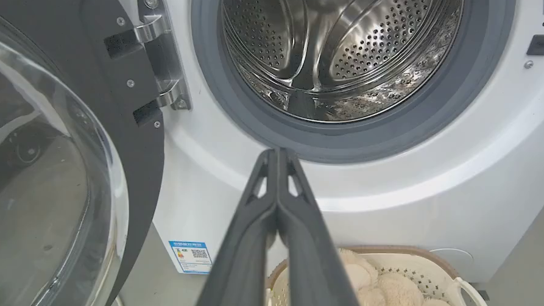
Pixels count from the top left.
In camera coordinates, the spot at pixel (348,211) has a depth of 450 mm.
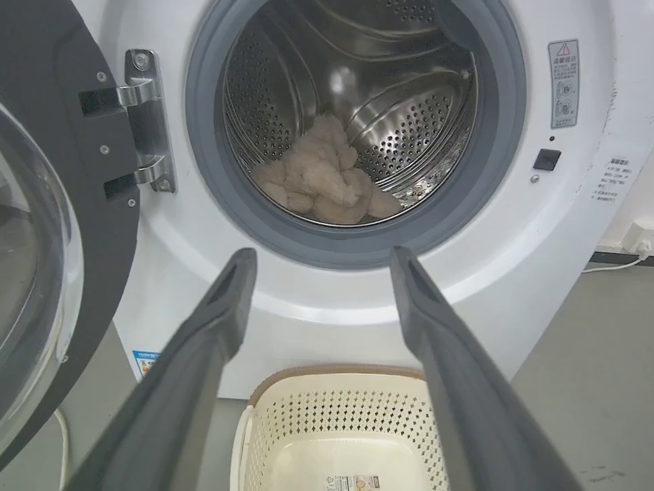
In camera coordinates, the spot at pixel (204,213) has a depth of 392 mm.
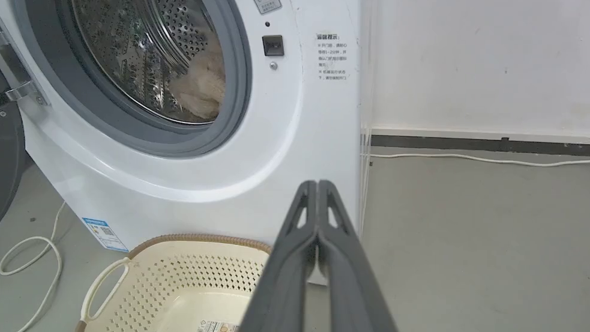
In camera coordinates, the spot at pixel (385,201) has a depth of 772 mm.
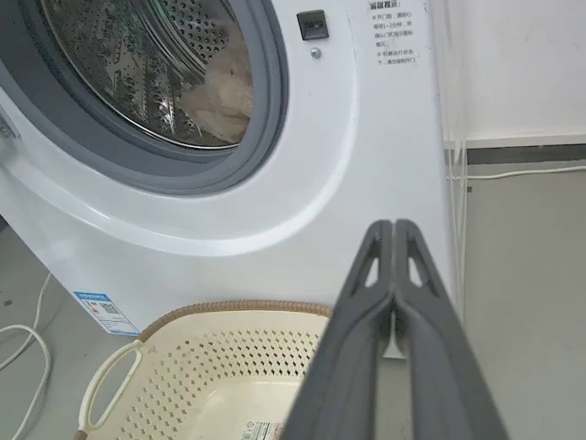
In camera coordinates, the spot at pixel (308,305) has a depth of 544 mm.
